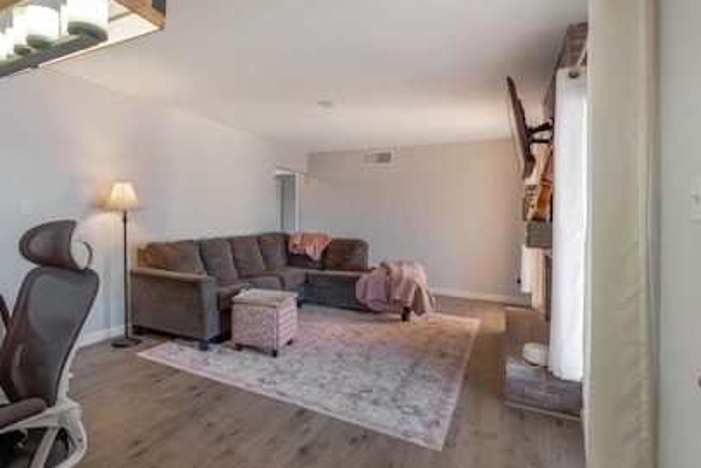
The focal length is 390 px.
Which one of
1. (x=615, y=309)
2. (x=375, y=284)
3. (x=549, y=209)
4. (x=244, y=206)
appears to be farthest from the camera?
(x=244, y=206)

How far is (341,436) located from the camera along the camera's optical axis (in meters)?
2.25

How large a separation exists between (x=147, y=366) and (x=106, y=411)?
27.4 inches

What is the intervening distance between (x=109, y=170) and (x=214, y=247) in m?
1.44

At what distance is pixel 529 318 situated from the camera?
12.4 ft

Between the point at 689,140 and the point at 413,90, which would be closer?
the point at 689,140

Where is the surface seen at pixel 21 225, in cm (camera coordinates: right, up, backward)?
(-256, 7, -268)

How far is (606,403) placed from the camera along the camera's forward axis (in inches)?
59.2

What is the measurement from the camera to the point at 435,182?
627cm

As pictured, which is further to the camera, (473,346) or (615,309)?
(473,346)

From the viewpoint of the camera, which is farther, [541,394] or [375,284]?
[375,284]

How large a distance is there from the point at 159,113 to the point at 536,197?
11.9ft

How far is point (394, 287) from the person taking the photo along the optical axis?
4.55 metres

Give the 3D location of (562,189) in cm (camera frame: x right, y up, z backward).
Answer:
(108, 25, -228)

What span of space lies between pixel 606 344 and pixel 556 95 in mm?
1472

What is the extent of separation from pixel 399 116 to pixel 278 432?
3560 millimetres

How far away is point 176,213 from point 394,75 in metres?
2.75

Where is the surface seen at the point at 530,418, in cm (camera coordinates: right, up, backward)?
(102, -108, -262)

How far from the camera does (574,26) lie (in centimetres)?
245

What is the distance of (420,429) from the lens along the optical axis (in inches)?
93.8

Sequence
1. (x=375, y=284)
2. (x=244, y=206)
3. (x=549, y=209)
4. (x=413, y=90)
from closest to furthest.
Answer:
(x=549, y=209), (x=413, y=90), (x=375, y=284), (x=244, y=206)

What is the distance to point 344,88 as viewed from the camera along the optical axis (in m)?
3.55

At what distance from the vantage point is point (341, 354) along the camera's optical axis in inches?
136
